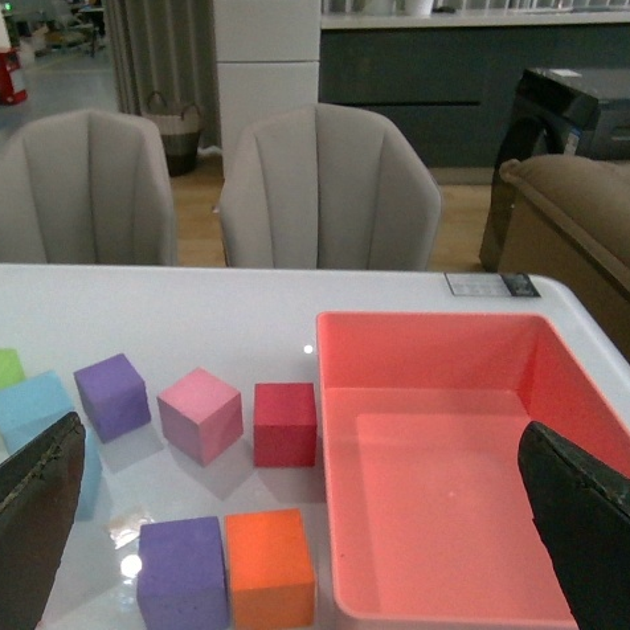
1. Do you know how far the fingertips are from the orange cube near (271,569) in centimetres? No need to be exact. Leave out the unit.
31
